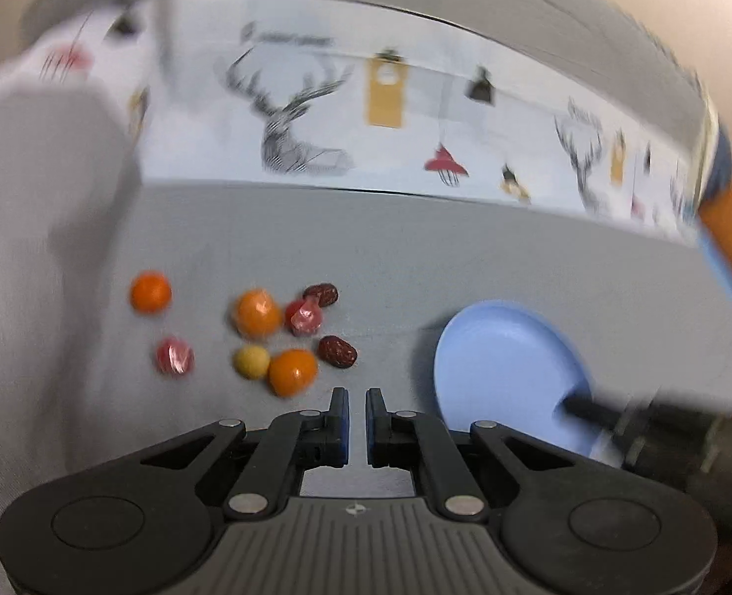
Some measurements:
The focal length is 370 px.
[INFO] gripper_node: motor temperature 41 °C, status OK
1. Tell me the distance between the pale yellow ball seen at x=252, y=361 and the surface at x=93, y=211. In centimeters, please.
17.6cm
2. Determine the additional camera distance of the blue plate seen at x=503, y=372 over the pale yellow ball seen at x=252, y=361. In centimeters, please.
8.1cm
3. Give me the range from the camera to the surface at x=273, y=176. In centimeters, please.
43.3cm
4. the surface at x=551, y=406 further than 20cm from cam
Yes
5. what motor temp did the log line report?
The log reported a motor temperature of 41 °C.
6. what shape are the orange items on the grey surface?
Round, roughly ball-shaped
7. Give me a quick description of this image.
A black gripper faces a grey surface with small orange, red, yellow and dark brown-red items and a blue plate, in front of a white strip printed with deer and lamps.
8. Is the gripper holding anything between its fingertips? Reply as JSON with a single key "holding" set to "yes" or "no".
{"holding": "no"}
